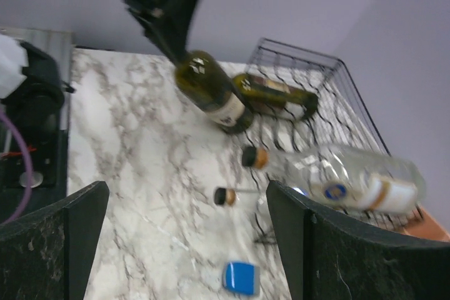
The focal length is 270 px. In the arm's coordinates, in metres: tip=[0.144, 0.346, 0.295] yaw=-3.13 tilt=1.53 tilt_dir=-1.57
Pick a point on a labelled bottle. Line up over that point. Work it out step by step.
Labelled bottle: at (248, 199)
Going straight down, the gripper lands at: (135, 287)
Gap right in the image ~ 0.183 m
Gap up in the image ~ 0.157 m
Image right, in the arm's axes = (cos(yaw), sin(yaw)) = (cos(-3.13), sin(-3.13)) = (-1.000, -0.012)
Image up, in the arm's axes = (-sin(yaw), cos(yaw)) = (0.012, -1.000)
Move = gap right * image right + gap up * image up = 0.183 * (-1.000, -0.012) + 0.157 * (0.012, -1.000) = (-0.181, -0.159) m
Target = tip + move = (0.144, 0.346) + (-0.181, -0.159) = (-0.037, 0.187) m
Distance to move = sqrt((-0.181)**2 + (-0.159)**2) = 0.241 m
Already lined up (within 0.02 m)? 0.241 >= 0.02, so no
